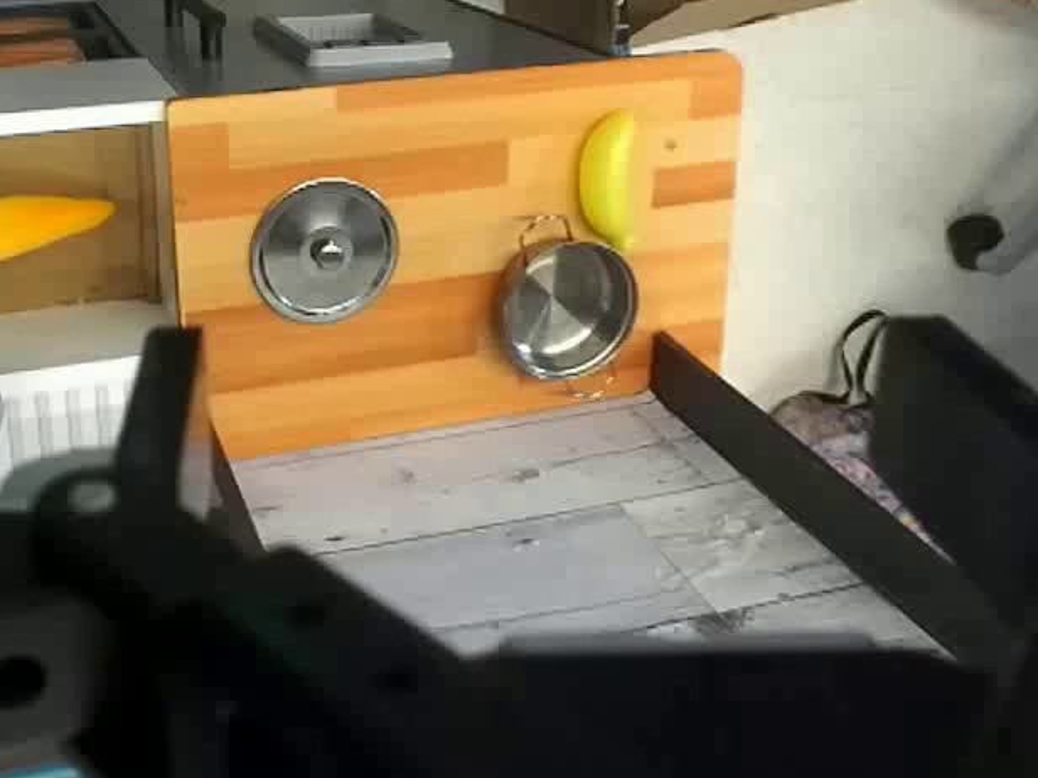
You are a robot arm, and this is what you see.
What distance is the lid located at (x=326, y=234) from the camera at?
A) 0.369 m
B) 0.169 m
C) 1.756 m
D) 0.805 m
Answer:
D
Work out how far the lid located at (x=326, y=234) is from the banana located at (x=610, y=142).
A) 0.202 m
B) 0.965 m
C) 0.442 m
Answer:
A
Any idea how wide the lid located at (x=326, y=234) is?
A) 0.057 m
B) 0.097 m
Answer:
B
